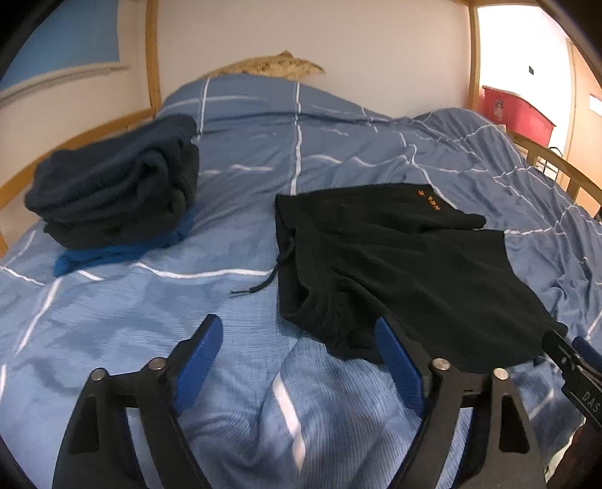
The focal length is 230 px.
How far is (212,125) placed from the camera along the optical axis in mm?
666

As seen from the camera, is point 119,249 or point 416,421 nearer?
point 416,421

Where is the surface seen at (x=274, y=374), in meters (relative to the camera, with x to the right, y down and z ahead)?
(-0.018, 0.088, 0.156)

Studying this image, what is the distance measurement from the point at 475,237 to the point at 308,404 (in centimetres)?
31.0

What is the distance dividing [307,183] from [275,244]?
0.177 metres

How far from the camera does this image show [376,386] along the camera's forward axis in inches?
5.32

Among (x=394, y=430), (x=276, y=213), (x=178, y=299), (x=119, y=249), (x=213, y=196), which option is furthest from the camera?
(x=213, y=196)

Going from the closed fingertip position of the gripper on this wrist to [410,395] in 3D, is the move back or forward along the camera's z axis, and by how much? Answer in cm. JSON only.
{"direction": "back", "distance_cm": 6.4}

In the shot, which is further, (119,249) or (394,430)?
(119,249)

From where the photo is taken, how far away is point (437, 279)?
21.1 cm

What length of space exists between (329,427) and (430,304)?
5.33 inches

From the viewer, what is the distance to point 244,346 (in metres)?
0.173

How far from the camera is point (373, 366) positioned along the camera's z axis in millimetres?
150

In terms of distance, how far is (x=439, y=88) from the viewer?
0.883 metres

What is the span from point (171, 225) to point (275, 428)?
0.705 feet

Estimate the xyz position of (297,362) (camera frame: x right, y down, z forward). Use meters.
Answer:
(-0.001, 0.077, 0.158)

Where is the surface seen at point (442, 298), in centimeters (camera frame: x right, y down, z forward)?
(13.9, 4.1, 19.0)

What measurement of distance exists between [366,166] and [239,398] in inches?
18.99

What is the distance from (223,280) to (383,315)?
0.525ft

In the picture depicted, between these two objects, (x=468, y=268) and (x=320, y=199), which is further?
(x=320, y=199)

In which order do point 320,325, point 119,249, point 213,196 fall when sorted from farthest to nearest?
1. point 213,196
2. point 119,249
3. point 320,325

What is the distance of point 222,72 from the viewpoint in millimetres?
652

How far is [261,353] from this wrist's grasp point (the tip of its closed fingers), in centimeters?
6.5

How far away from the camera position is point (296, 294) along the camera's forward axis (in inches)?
7.79

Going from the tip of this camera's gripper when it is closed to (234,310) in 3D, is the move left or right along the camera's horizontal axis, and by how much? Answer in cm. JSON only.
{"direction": "left", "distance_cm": 5.7}

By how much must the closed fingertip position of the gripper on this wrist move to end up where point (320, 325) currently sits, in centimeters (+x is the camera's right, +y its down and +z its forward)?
(1.7, 1.9, 4.4)

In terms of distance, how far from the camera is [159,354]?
15.2 centimetres
